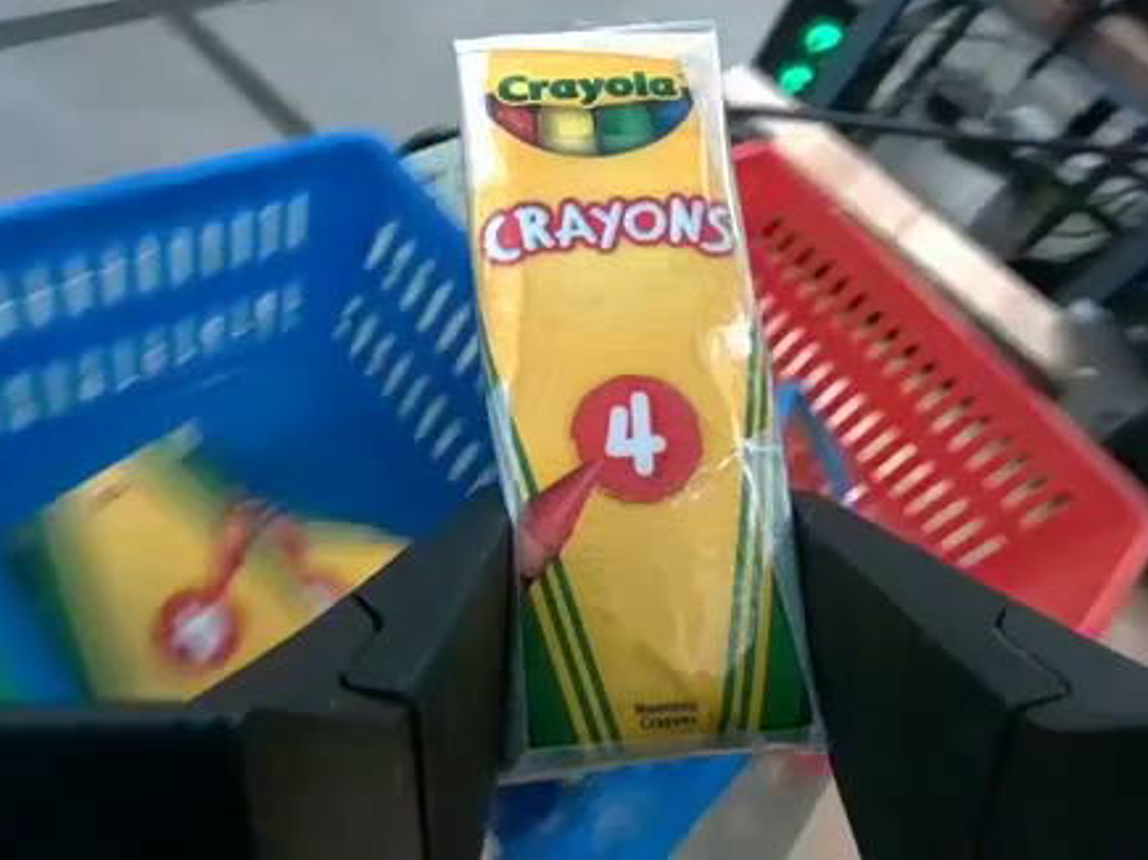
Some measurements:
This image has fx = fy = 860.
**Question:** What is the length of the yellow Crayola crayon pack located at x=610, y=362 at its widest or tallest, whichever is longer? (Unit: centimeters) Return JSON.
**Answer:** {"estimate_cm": 9.1}

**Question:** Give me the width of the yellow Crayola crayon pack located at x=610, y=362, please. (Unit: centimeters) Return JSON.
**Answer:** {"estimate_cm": 3.1}

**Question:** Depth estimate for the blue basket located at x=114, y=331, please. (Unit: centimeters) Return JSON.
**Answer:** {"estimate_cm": 17.7}

